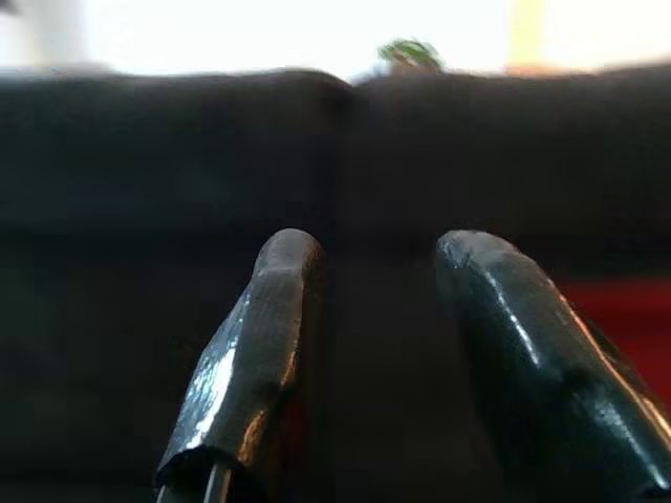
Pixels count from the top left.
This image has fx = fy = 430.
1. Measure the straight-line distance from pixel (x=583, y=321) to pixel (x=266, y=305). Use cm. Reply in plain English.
Somewhere around 4.8 centimeters.
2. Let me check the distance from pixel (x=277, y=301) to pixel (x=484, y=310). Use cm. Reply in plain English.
It comes to 3.4 centimeters.
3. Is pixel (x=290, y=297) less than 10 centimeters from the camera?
yes
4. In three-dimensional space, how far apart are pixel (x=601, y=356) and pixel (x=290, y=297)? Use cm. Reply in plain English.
About 4.5 centimeters.
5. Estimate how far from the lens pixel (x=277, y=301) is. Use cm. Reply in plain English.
I'd say 6.5 centimeters.
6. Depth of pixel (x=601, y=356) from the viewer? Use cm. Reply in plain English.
The depth is 5.7 centimeters.
